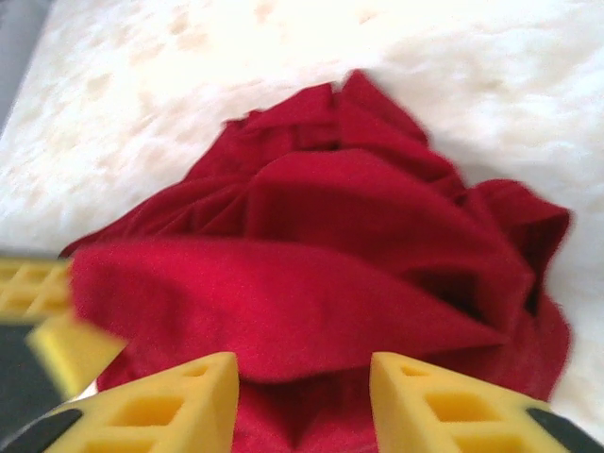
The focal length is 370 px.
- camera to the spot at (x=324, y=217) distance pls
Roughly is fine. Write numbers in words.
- Twenty-five centimetres.
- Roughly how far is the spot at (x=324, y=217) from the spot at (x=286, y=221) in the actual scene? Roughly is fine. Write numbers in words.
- Three centimetres.
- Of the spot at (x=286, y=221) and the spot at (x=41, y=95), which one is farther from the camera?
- The spot at (x=41, y=95).
